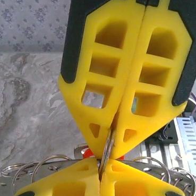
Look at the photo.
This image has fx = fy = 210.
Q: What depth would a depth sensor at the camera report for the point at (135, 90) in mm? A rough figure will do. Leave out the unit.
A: 80
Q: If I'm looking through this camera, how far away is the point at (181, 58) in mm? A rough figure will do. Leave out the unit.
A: 77
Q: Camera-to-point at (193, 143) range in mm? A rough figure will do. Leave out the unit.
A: 443
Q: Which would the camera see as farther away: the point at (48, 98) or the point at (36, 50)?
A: point at (36, 50)
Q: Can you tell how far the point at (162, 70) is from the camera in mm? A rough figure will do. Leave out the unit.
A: 81
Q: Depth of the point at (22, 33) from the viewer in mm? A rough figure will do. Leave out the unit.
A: 747
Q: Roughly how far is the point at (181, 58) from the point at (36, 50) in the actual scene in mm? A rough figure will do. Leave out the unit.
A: 785
